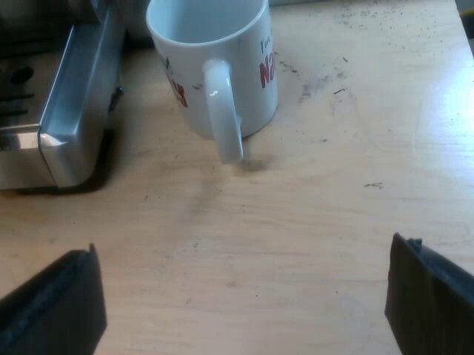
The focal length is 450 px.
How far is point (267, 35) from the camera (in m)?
0.31
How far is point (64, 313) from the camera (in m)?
0.09
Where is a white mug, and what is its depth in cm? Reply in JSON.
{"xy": [215, 63], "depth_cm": 28.7}
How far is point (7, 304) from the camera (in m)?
0.08
